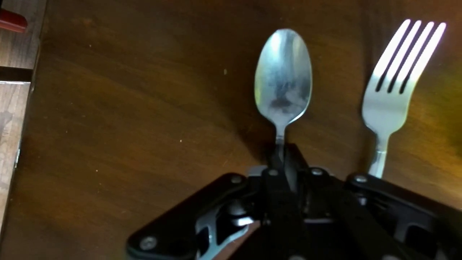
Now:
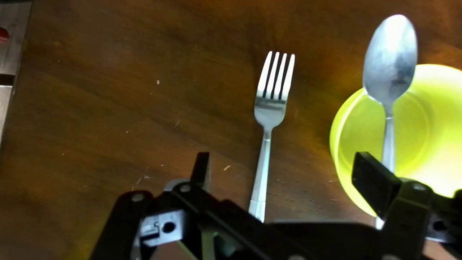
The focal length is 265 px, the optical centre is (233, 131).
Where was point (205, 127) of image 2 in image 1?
[288, 134]
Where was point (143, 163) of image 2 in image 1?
[201, 183]
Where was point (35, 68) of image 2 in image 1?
[59, 55]
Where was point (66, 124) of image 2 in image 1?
[101, 131]
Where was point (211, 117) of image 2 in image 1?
[298, 120]
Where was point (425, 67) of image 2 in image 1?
out of view
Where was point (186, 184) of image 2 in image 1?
on the gripper
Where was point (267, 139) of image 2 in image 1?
[383, 151]
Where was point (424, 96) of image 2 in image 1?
out of view
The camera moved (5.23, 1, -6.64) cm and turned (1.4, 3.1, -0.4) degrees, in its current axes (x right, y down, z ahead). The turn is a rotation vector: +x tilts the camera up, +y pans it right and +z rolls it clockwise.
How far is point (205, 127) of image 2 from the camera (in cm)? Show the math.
In image 1: (288, 134)
Lens distortion: small
With the camera's turn undone = (288, 134) rotated by (-1.4, -3.1, 0.4) degrees = (273, 141)
Shift in x = 273 - 205 = 68 px
Pixels from centre = 273 - 233 = 40 px
Depth = (focal length * move right - pixels from centre * move ahead) / shift = (265 * 5.23 - 40 * (-6.64)) / 68 = (1385.95 - (-265.6)) / 68 = 1651.55 / 68 = 24.3 cm
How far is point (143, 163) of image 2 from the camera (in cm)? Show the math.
In image 1: (201, 183)
Lens distortion: small
With the camera's turn undone = (201, 183) rotated by (-1.4, -3.1, 0.4) degrees = (186, 190)
Shift in x = 186 - 143 = 43 px
Pixels from centre = 186 - 233 = -47 px
Depth = (focal length * move right - pixels from centre * move ahead) / shift = (265 * 5.23 - (-47) * (-6.64)) / 43 = (1385.95 - 312.08) / 43 = 1073.87 / 43 = 25.0 cm
